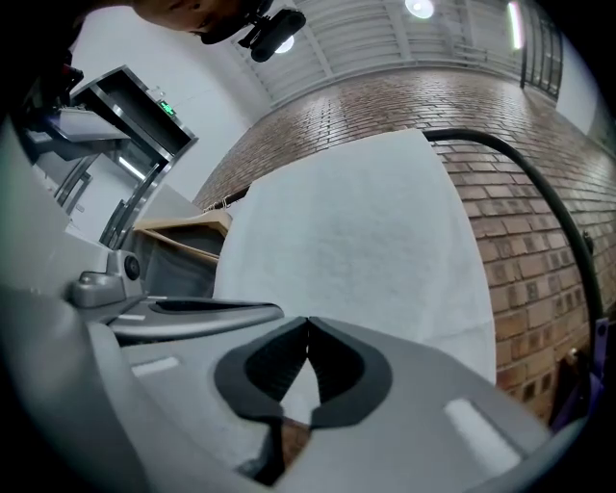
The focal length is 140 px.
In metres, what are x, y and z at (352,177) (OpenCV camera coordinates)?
(0.066, -0.103, 0.205)

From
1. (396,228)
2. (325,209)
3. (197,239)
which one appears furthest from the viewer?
(197,239)

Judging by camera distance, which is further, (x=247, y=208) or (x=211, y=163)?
(x=211, y=163)

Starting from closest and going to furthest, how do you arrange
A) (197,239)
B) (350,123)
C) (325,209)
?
1. (325,209)
2. (197,239)
3. (350,123)

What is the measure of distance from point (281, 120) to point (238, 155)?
2.425 feet

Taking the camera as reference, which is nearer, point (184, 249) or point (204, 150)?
point (184, 249)

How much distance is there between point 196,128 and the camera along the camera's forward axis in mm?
1659

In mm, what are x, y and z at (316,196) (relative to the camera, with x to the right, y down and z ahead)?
(11, -76, 222)

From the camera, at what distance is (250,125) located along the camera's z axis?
8.279 feet

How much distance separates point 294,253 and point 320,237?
4.2 cm

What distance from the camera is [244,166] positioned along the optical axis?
117.7cm

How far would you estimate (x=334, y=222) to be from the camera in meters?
0.189

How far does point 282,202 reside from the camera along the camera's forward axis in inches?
10.08

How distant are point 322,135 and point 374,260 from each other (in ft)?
3.183

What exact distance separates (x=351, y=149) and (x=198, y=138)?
2878 mm

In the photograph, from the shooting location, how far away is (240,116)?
2289 mm

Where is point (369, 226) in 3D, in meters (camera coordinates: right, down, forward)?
(0.070, -0.022, 0.162)

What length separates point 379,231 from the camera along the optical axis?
15.3 centimetres

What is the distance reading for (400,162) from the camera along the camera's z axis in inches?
7.06

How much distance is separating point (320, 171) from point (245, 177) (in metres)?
0.992

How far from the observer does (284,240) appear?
0.713ft

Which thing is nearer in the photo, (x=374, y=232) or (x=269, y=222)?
(x=374, y=232)

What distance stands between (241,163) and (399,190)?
5.252ft
